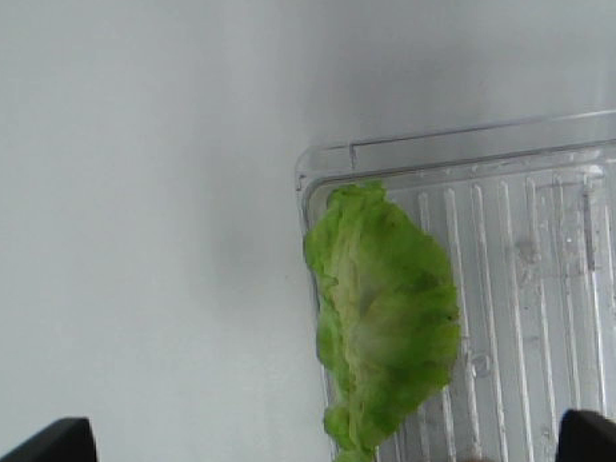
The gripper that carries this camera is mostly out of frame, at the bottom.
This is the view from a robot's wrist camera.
Q1. How far forward must the end effector still travel before its fingertips come level with the food tray at 560,216 (centimetres)?
A1. 16.7 centimeters

Q2. How far sideways must you move the gripper to be aligned with the food tray at 560,216 (centimetres)?
A2. 10.1 centimeters to the right

